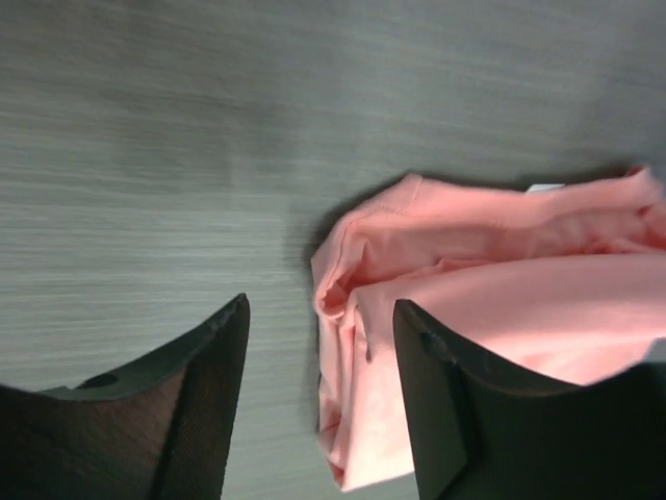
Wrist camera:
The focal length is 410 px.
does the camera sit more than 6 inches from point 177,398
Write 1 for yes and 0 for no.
0
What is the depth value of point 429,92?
Estimated at 0.19 metres.
